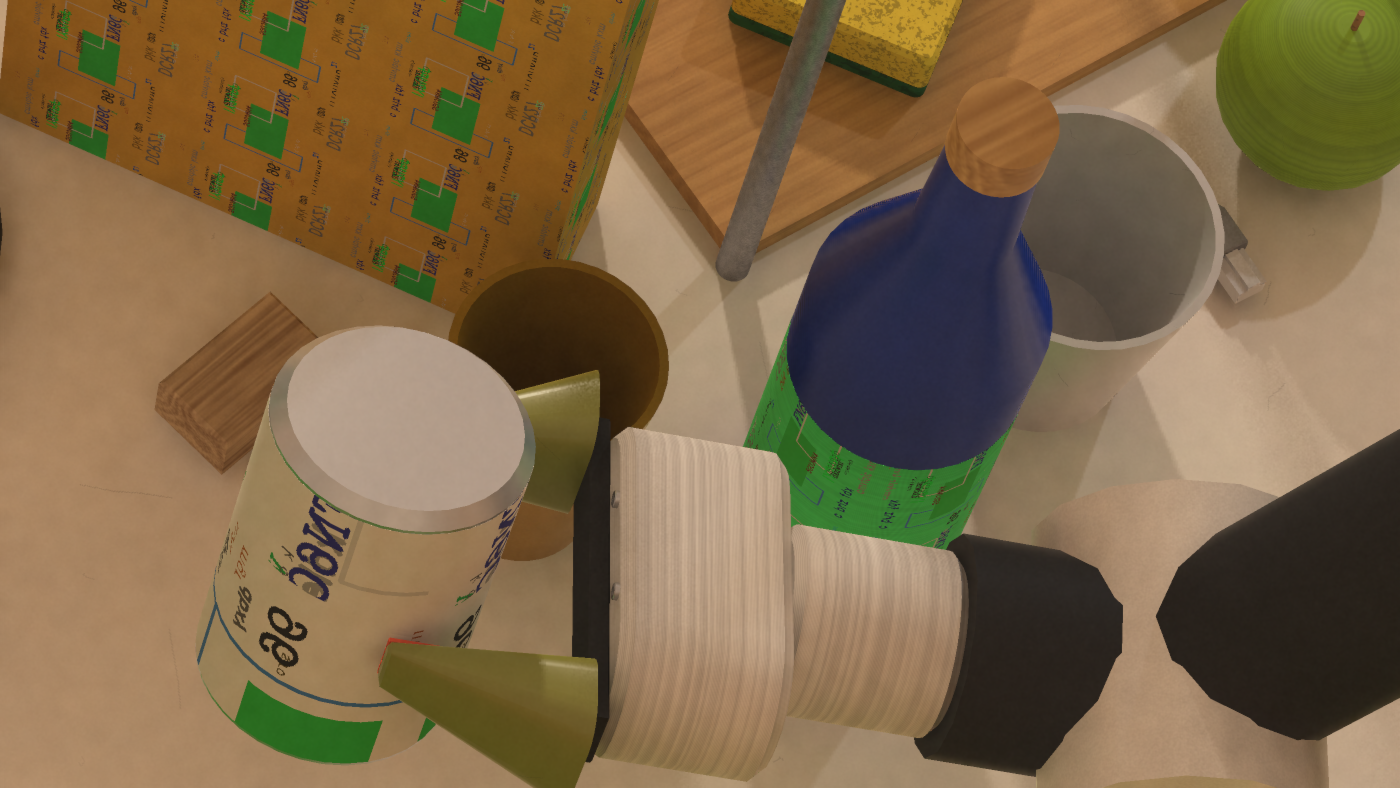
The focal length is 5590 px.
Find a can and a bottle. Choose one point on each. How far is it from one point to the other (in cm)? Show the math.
Can: at (360, 537), depth ≈ 149.4 cm
Bottle: at (918, 336), depth ≈ 166.0 cm
Gap across the image ≈ 16.5 cm
Depth gap = 166.0 - 149.4 = 16.6 cm
Straight-line distance = sqrt(gap across the image^2 + depth gap^2) = sqrt(16.5^2 + 16.6^2) = 23.4 cm
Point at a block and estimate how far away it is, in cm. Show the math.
Position in the image: (231, 382)
Edges: (184, 437), (300, 321)
Apparent size = sqrt((300 - 184)^2 + (437 - 321)^2) = 164 px
Real size ≈ 5.4 cm
Depth = focal length * real size / apparent size = 5590 * 5.4 / 164 = 184.1 cm
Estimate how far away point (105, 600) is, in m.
1.813
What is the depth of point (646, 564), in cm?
154.1
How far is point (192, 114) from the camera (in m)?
1.835
